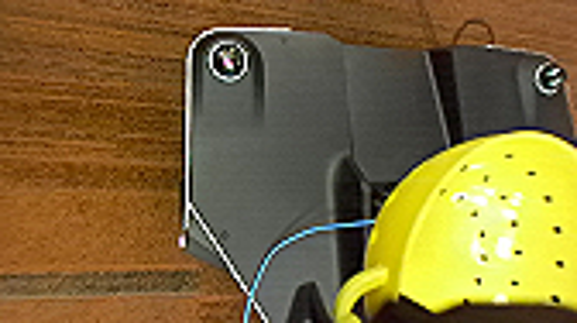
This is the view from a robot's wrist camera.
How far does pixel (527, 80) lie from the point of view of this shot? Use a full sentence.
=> Looking through the camera, pixel (527, 80) is about 53.7 cm away.
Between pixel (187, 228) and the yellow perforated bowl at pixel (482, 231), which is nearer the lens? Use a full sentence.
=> Between the yellow perforated bowl at pixel (482, 231) and pixel (187, 228), the one that comes first in depth is the yellow perforated bowl at pixel (482, 231).
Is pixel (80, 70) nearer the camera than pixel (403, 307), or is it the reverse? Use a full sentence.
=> Of pixel (80, 70) and pixel (403, 307), the shallower in depth is pixel (403, 307).
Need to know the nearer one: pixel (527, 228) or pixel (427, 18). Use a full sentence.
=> Checking pixel (527, 228) against pixel (427, 18), the one with less depth is pixel (527, 228).
